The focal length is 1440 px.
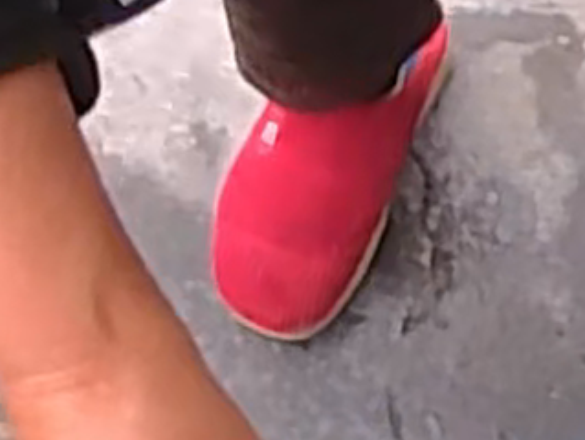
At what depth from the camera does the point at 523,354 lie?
885 millimetres

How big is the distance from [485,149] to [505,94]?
0.04m

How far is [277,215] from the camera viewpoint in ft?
2.93

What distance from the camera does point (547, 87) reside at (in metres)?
0.98

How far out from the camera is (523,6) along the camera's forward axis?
101.7 cm

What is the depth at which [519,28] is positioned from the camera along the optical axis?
100.8 cm

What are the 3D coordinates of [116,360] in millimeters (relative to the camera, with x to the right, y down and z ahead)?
(-40, 32, 328)

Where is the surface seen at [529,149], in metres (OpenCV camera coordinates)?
(0.156, -0.046, 0.955)

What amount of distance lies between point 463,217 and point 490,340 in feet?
0.29

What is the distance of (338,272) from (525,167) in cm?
15.3

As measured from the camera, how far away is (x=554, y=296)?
90.0 cm

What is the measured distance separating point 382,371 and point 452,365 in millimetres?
45

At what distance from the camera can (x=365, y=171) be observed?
0.91 m

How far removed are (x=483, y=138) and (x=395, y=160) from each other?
0.07 m

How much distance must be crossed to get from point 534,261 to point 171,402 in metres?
0.61

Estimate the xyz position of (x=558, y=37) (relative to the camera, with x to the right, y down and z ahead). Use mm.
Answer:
(182, -125, 997)

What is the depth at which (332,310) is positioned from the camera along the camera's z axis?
92.5 cm

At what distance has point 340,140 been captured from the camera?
89.6cm
